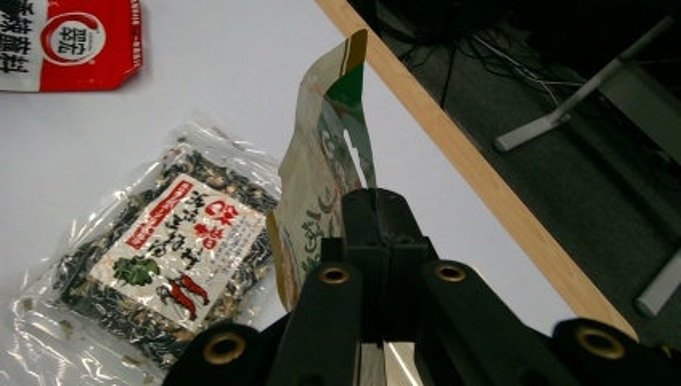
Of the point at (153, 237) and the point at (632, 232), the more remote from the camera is the point at (632, 232).
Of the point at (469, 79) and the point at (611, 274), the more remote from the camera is the point at (469, 79).
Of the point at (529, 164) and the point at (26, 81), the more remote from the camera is the point at (529, 164).
